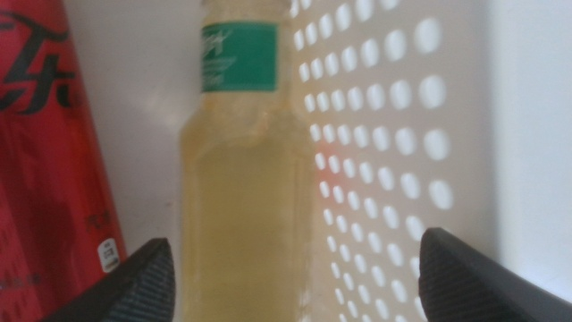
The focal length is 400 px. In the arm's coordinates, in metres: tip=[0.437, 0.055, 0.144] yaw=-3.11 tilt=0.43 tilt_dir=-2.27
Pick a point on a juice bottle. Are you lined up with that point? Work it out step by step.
Juice bottle: at (242, 180)
Going straight down, the gripper lands at: (272, 241)
Gap right in the picture ~ -0.010 m
Gap up in the picture ~ 0.024 m
Picture right, in the arm's axes = (cos(yaw), sin(yaw)) = (cos(-3.11), sin(-3.11)) = (-1.000, -0.032)
Picture up, in the arm's axes = (-sin(yaw), cos(yaw)) = (0.032, -1.000)
Move = gap right * picture right + gap up * picture up = -0.010 * (-1.000, -0.032) + 0.024 * (0.032, -1.000) = (0.011, -0.024) m
Target = tip + move = (0.437, 0.055) + (0.011, -0.024) = (0.448, 0.031) m
Distance to move = sqrt(0.011**2 + (-0.024)**2) = 0.026 m
Lined up (within 0.02 m)? 0.026 >= 0.02, so no
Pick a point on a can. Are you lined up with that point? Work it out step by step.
Can: at (45, 161)
Going straight down, the gripper lands at: (272, 241)
Gap right in the picture ~ -0.078 m
Gap up in the picture ~ 0.033 m
Picture right, in the arm's axes = (cos(yaw), sin(yaw)) = (cos(-3.11), sin(-3.11)) = (-1.000, -0.032)
Picture up, in the arm's axes = (-sin(yaw), cos(yaw)) = (0.032, -1.000)
Move = gap right * picture right + gap up * picture up = -0.078 * (-1.000, -0.032) + 0.033 * (0.032, -1.000) = (0.079, -0.031) m
Target = tip + move = (0.437, 0.055) + (0.079, -0.031) = (0.516, 0.024) m
Distance to move = sqrt(0.079**2 + (-0.031)**2) = 0.085 m
Lined up (within 0.02 m)? 0.085 >= 0.02, so no
